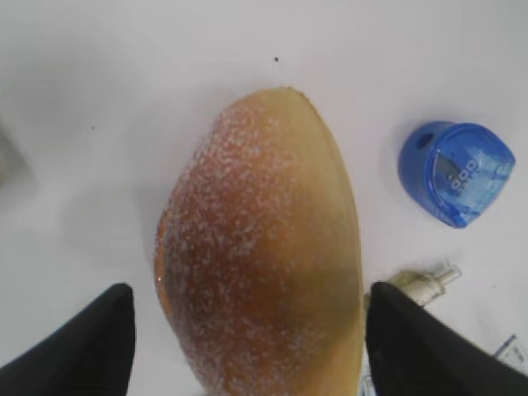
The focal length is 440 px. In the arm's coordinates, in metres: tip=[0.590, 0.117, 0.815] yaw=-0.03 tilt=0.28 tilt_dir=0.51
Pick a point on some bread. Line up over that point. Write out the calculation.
Bread: pixel (261, 258)
Where the gripper would land: (252, 314)
Error right in the image ≈ -0.002 m
Error up in the image ≈ 0.021 m
Image right, in the arm's axes = (cos(yaw), sin(yaw)) = (cos(-0.03), sin(-0.03)) = (1.000, -0.030)
Image up, in the arm's axes = (-sin(yaw), cos(yaw)) = (0.030, 1.000)
Move = error right × image right + error up × image up = -0.002 × (1.000, -0.030) + 0.021 × (0.030, 1.000) = (-0.001, 0.021) m
Target = tip + move = (0.590, 0.117) + (-0.001, 0.021) = (0.589, 0.138) m
Length of the move = √((-0.001)² + 0.021²) = 0.021 m
Lined up already (within 0.02 m)? 0.021 ≥ 0.02, so no
